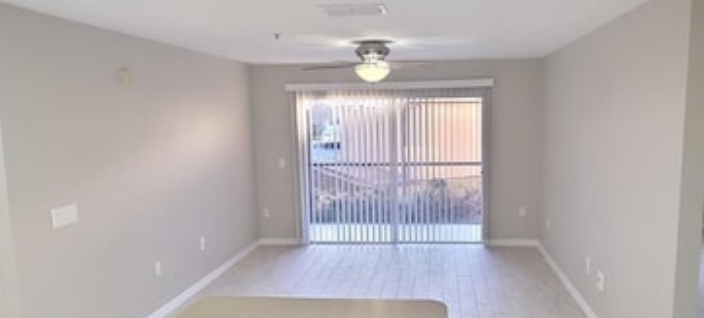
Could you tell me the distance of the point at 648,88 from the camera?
9.46 feet

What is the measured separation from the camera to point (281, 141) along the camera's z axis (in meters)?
6.67

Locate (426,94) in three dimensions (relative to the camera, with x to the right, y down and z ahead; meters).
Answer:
(0.91, -0.76, 6.30)

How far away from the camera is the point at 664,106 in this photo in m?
2.66

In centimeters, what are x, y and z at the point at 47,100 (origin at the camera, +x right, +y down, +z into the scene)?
(-174, -33, 322)

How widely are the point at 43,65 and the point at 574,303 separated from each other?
4.23 m

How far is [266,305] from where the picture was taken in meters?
1.90

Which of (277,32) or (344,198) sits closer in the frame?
(277,32)

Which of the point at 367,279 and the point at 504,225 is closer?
the point at 367,279

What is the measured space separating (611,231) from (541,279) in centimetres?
163

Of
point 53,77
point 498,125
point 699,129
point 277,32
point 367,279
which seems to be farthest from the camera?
point 498,125

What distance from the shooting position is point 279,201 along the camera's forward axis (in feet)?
22.2

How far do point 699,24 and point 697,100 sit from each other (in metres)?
0.35

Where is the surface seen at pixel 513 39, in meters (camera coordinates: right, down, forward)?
(1.41, -1.02, 4.49)

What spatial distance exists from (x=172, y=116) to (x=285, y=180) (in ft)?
7.44

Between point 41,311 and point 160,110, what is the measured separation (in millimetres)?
1857

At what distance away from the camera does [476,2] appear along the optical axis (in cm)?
291

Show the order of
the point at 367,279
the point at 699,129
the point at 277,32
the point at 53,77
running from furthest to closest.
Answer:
the point at 367,279
the point at 277,32
the point at 53,77
the point at 699,129

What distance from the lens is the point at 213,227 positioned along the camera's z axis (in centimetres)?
550

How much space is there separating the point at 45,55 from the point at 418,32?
2411 millimetres

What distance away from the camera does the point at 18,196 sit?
2.98 m

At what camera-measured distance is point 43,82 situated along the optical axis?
10.5ft
